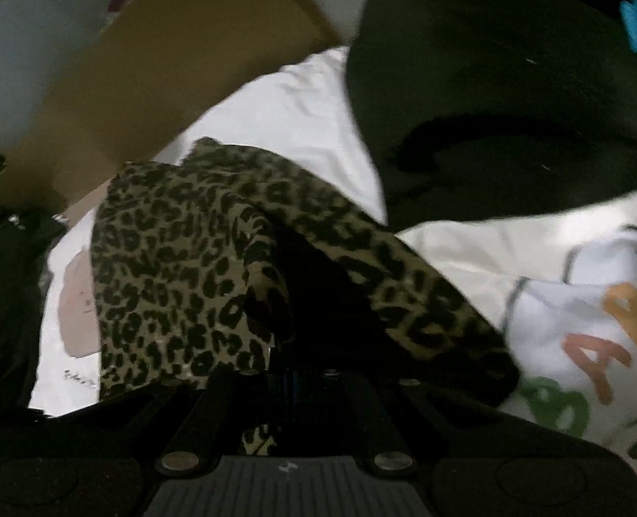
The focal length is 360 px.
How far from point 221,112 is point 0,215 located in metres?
0.719

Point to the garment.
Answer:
[177,281]

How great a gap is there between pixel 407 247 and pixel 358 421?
0.524 ft

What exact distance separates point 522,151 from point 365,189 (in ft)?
0.369

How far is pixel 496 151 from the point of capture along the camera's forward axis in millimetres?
196

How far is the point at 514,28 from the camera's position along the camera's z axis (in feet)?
0.691

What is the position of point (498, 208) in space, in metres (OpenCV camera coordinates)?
(0.109, -0.031, 0.200)

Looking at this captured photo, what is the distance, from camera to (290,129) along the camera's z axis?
1.082 feet

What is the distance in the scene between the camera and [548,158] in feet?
0.596

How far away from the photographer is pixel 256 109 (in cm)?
37.8

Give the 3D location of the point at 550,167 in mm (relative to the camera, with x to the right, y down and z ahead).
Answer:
(139, -55, 181)

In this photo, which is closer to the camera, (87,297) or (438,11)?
(438,11)

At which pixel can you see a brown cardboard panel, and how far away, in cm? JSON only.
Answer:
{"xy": [177, 58], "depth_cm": 38.1}

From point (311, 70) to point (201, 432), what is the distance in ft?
1.251

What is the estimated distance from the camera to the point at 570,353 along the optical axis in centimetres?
15.1

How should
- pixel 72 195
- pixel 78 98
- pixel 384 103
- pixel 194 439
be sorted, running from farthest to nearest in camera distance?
pixel 72 195 > pixel 78 98 > pixel 384 103 > pixel 194 439

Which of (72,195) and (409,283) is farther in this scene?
(72,195)

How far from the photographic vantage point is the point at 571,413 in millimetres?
138

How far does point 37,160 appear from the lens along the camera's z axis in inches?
21.06
